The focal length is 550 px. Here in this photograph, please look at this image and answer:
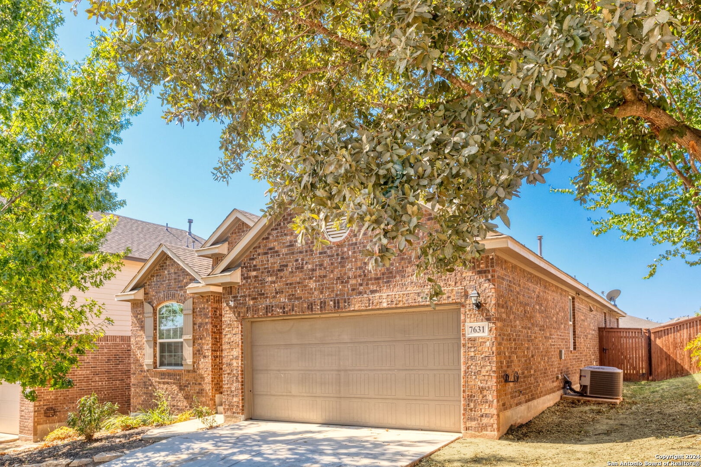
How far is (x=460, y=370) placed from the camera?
10.1m

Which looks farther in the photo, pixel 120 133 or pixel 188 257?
pixel 188 257

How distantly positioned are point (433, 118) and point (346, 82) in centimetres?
395

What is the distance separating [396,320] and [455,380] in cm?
166

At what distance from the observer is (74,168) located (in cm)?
1102

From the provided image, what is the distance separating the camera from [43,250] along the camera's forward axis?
1019 centimetres

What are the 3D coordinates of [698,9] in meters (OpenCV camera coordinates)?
(4.01, -2.59, 6.30)

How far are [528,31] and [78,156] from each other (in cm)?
878

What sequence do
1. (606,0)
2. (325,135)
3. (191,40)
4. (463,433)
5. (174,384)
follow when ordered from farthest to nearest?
(174,384) → (463,433) → (191,40) → (325,135) → (606,0)

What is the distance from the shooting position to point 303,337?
1221 cm

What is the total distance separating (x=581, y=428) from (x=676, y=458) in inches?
154

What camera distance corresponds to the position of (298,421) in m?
12.1

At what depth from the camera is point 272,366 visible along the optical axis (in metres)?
12.5

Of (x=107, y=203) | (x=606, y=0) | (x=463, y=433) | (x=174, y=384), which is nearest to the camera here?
(x=606, y=0)

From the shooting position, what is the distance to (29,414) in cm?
1584

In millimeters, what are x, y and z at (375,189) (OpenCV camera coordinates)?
(232, -407, 5012)

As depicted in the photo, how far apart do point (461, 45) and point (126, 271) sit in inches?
589

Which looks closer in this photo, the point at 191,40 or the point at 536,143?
the point at 536,143

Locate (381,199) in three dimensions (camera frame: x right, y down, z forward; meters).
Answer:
(0.28, -0.30, 4.96)

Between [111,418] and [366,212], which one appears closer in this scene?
[366,212]

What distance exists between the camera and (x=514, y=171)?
509 centimetres

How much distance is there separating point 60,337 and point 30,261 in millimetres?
2299

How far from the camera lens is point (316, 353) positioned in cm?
1199
